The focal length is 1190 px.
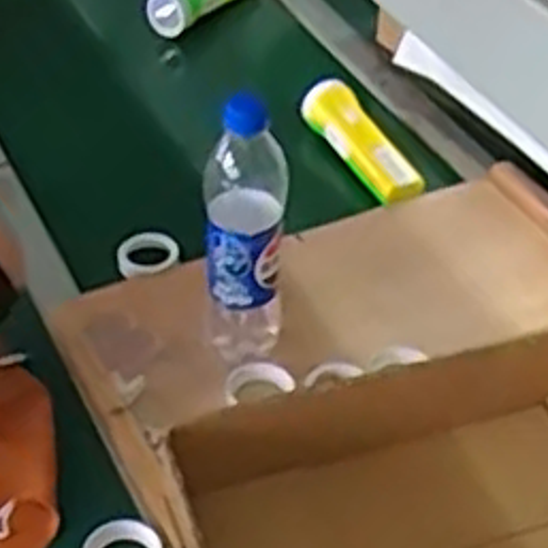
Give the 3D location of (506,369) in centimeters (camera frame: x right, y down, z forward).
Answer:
(16.9, 7.0, 86.2)

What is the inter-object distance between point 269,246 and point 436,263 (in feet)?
0.79

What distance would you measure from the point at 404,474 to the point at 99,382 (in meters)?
0.26

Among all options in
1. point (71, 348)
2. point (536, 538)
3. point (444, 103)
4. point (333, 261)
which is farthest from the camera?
point (444, 103)

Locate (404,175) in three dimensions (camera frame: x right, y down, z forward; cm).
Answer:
(12.5, -9.4, 115.5)

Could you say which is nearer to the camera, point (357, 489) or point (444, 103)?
point (357, 489)

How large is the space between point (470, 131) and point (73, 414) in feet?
1.86

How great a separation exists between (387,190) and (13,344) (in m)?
0.41

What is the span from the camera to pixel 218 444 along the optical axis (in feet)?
2.59

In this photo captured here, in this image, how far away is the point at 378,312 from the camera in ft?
3.51

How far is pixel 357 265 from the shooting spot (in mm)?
1106

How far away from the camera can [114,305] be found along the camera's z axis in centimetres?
102.7

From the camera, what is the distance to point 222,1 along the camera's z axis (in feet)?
4.77

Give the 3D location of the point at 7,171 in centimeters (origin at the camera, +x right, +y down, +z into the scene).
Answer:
(-26.8, -10.2, 120.1)

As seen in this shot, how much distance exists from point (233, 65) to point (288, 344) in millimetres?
515

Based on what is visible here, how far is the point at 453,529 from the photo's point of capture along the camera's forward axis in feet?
2.68

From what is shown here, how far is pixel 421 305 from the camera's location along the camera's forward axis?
106.7 centimetres

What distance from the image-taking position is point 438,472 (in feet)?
2.71

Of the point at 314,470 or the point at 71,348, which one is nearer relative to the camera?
the point at 314,470

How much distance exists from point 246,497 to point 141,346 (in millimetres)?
232

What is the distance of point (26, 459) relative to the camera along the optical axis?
0.90 m

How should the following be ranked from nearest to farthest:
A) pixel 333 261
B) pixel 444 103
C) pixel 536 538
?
pixel 536 538 → pixel 333 261 → pixel 444 103
